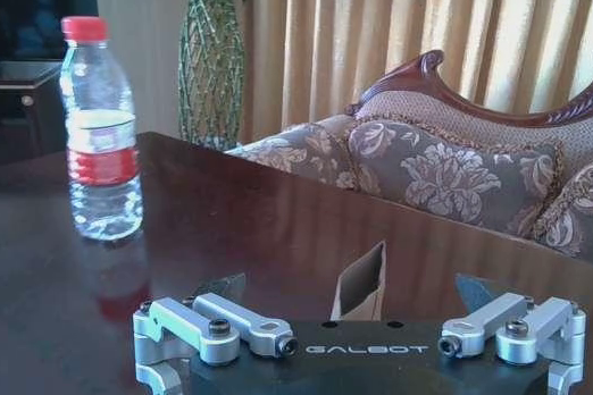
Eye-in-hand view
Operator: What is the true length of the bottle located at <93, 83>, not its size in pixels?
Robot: 0.207 meters
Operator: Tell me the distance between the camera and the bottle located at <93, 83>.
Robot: 0.387 meters
